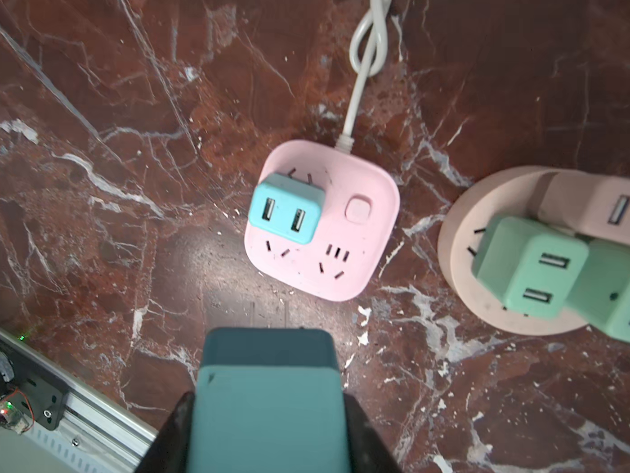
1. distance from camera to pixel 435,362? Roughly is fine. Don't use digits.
Two hundred seventy-two millimetres.
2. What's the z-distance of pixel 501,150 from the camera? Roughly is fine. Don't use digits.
Two hundred twenty-nine millimetres.
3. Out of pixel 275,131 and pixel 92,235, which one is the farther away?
Pixel 92,235.
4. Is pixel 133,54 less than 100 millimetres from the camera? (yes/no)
No.
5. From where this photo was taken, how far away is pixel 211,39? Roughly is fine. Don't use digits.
Two hundred twenty-three millimetres.
